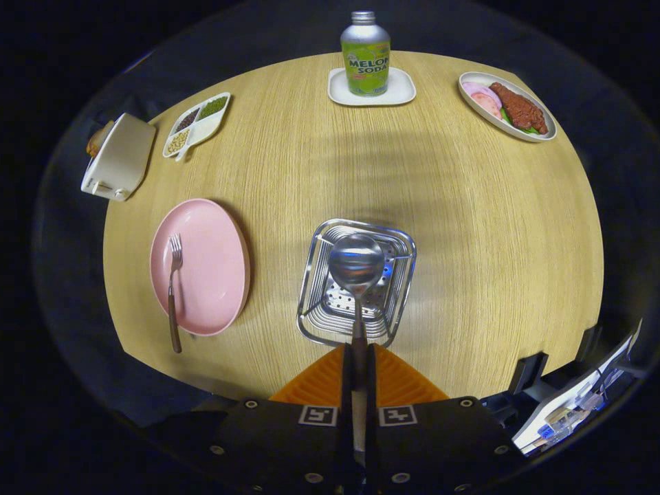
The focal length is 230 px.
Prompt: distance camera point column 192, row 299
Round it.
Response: 0.29 meters

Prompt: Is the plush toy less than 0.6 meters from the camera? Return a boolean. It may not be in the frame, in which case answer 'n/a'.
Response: n/a

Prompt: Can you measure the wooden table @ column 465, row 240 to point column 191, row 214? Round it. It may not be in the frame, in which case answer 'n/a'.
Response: 0.38 meters

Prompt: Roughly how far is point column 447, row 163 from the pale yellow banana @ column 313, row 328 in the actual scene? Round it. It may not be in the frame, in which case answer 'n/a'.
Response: n/a

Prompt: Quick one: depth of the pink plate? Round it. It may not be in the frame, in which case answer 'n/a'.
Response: 0.29 meters

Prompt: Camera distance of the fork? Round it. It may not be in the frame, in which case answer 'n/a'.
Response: 0.29 meters

